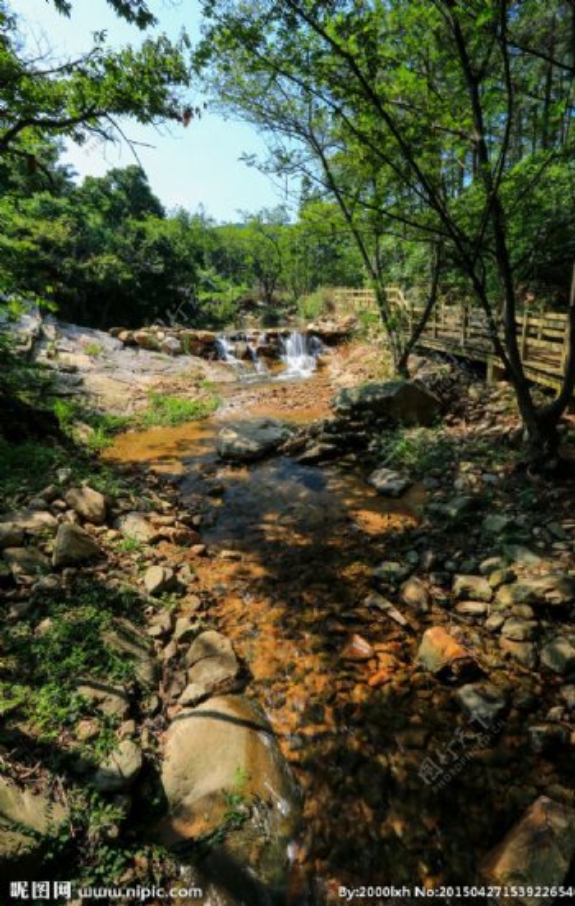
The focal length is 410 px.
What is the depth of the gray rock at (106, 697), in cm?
240.4
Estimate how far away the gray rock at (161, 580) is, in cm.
354.8
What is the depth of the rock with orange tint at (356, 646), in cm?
312.3
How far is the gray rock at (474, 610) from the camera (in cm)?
334.2
